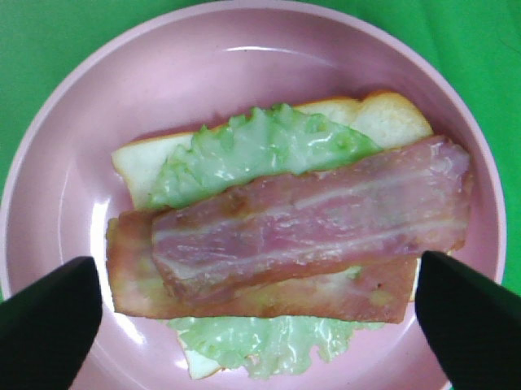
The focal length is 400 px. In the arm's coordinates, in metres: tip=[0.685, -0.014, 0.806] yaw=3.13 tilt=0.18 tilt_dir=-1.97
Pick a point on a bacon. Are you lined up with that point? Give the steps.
Bacon: at (273, 229)
Where the gripper would land: (249, 232)
Offset right in the picture ~ 0.011 m
Offset up in the picture ~ 0.001 m
Picture right, in the arm's axes = (cos(yaw), sin(yaw)) = (cos(3.13), sin(3.13)) = (-1.000, 0.012)
Picture up, in the arm's axes = (-sin(yaw), cos(yaw)) = (-0.012, -1.000)
Move = offset right * picture right + offset up * picture up = 0.011 * (-1.000, 0.012) + 0.001 * (-0.012, -1.000) = (-0.011, -0.001) m
Target = tip + move = (0.685, -0.014) + (-0.011, -0.001) = (0.674, -0.015) m
Distance to move = sqrt((-0.011)**2 + (-0.001)**2) = 0.011 m
Lined up (within 0.02 m)? 0.011 < 0.02, so yes
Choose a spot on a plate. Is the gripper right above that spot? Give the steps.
Plate: at (196, 65)
Where the gripper would land: (249, 232)
Offset right in the picture ~ -0.022 m
Offset up in the picture ~ 0.068 m
Picture right, in the arm's axes = (cos(yaw), sin(yaw)) = (cos(3.13), sin(3.13)) = (-1.000, 0.012)
Picture up, in the arm's axes = (-sin(yaw), cos(yaw)) = (-0.012, -1.000)
Move = offset right * picture right + offset up * picture up = -0.022 * (-1.000, 0.012) + 0.068 * (-0.012, -1.000) = (0.021, -0.068) m
Target = tip + move = (0.685, -0.014) + (0.021, -0.068) = (0.706, -0.082) m
Distance to move = sqrt(0.021**2 + (-0.068)**2) = 0.071 m
Lined up (within 0.02 m)? 0.071 >= 0.02, so no
